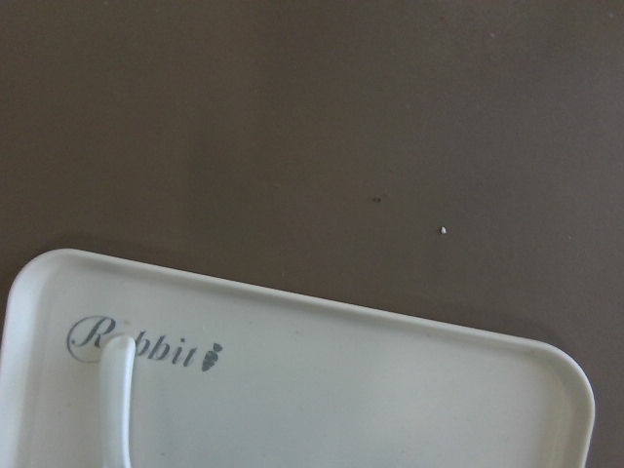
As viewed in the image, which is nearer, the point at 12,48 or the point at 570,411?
the point at 570,411

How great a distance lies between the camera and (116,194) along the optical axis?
250mm

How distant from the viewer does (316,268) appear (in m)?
0.242

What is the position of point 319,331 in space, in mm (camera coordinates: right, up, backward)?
(3, -53, -241)

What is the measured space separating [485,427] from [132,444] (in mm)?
192

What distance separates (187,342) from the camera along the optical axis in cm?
24.7

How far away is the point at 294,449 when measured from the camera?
24.4cm

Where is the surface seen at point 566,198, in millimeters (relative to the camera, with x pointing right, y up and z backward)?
(130, 18, -231)

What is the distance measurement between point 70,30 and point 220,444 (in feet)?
0.798

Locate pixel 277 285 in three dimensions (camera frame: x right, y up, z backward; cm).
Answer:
(-1.9, -2.9, -24.4)

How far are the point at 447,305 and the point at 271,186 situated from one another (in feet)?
0.369

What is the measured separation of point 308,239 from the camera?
24.2 centimetres

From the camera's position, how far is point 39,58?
252 millimetres

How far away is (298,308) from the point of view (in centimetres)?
24.1

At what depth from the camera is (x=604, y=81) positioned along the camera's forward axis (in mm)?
228

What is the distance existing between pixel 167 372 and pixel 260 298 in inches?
2.64

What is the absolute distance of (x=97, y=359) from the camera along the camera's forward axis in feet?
0.827

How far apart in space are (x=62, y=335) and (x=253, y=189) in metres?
0.135

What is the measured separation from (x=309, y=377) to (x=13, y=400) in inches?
6.52
